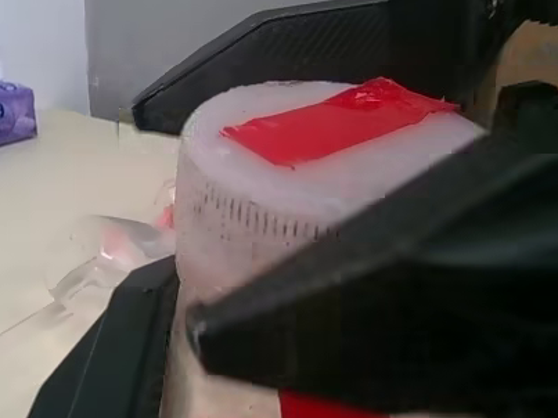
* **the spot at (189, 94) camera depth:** 84 mm.
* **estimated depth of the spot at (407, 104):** 74 mm.
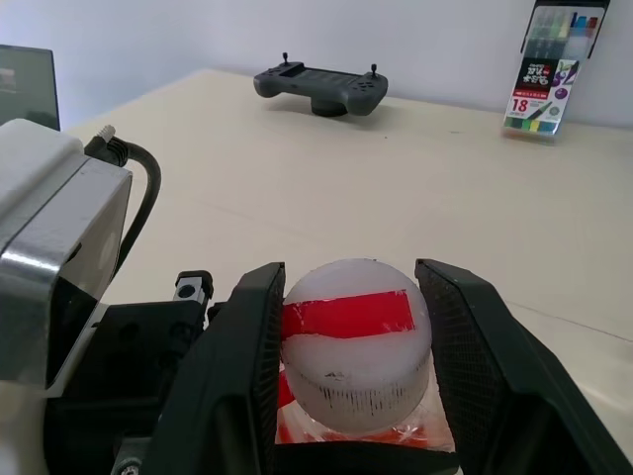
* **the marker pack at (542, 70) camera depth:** 493 mm.
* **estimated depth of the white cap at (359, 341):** 82 mm.
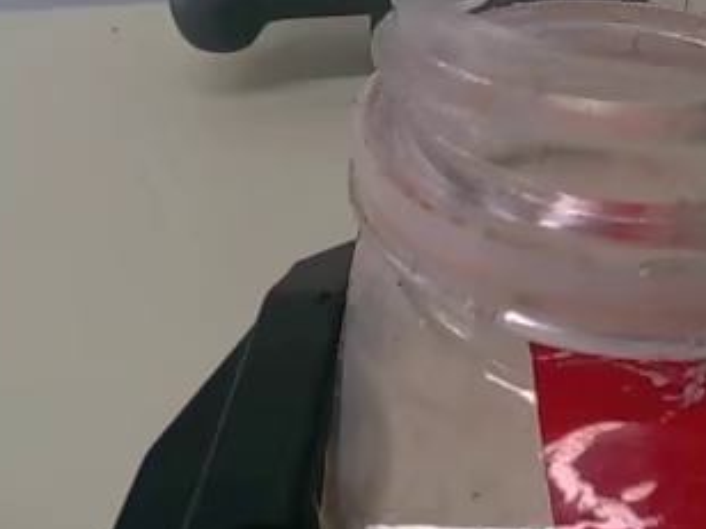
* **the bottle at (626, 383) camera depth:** 64 mm.
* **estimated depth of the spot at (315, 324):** 76 mm.
